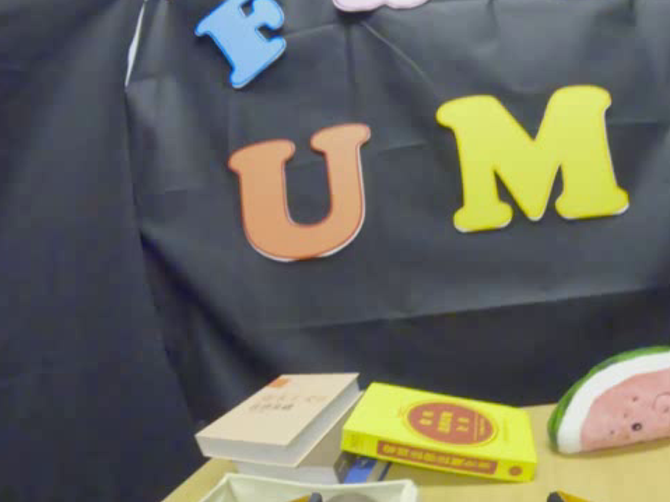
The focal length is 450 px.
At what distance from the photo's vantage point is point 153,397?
3.184ft

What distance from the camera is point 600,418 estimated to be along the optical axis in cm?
48.9

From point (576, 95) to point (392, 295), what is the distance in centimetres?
61.5

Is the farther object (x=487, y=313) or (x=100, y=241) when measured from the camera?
(x=100, y=241)

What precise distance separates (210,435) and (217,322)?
1.587 ft

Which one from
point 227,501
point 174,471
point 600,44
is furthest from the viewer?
point 174,471

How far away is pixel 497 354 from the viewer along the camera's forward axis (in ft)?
2.75

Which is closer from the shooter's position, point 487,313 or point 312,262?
point 487,313

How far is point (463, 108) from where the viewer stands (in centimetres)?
85.3

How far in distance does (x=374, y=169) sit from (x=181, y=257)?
0.50m

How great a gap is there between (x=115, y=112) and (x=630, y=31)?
122.8 cm

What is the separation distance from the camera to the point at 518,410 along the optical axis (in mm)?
610

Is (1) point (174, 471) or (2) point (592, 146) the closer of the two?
(2) point (592, 146)

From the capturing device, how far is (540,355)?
808 millimetres

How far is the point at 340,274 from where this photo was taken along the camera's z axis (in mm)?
949

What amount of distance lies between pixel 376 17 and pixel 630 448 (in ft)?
3.54

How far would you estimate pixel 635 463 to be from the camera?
43.6 centimetres

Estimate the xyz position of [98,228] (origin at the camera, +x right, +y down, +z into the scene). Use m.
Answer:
(-0.565, -0.076, 0.953)

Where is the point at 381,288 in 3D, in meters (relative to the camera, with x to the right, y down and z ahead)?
(0.094, 0.088, 0.920)

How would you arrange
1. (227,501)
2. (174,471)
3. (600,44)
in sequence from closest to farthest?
(227,501) → (600,44) → (174,471)

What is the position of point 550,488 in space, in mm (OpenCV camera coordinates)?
(259, 347, 446)

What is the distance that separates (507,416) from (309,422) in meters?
0.29

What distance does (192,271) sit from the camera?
1.03 m
